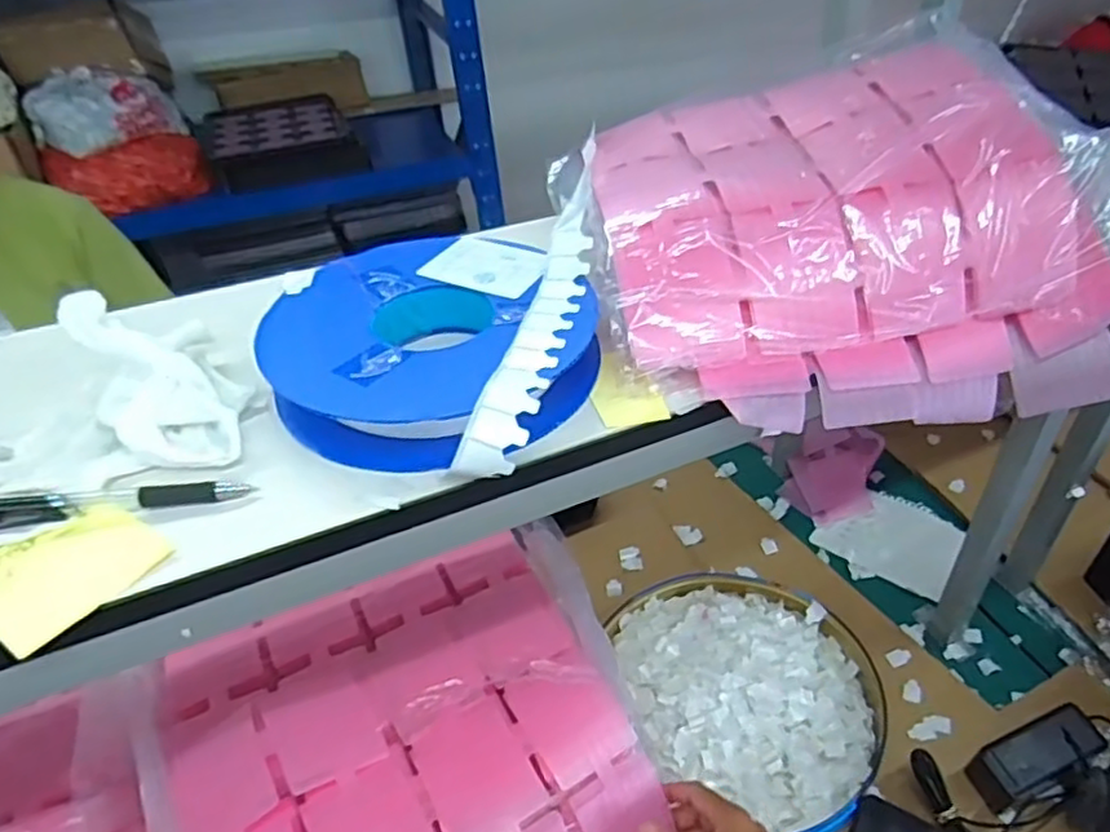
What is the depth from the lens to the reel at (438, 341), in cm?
48.7
